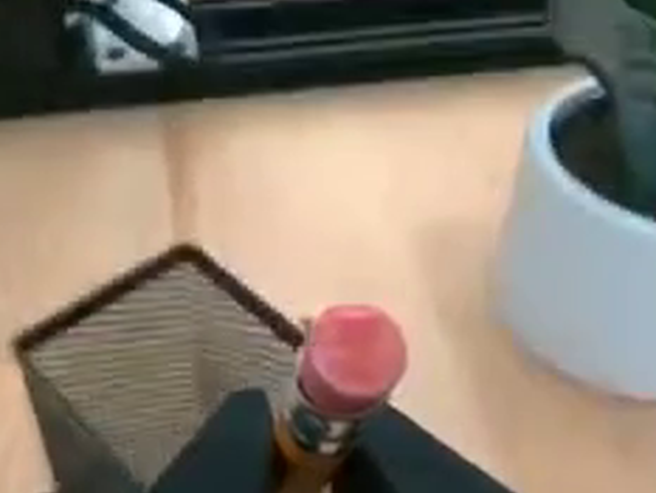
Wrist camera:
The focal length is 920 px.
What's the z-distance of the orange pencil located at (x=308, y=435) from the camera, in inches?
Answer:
Maybe 3.4 in.
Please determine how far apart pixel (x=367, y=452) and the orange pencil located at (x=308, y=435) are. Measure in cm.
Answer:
Close to 0.6 cm.
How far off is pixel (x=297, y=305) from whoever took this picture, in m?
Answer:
Depth: 0.353 m.
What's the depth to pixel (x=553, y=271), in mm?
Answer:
Somewhere near 317 mm.
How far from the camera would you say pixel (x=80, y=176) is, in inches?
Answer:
Roughly 15.9 in from the viewpoint.
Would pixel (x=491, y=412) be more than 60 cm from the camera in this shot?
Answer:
No.
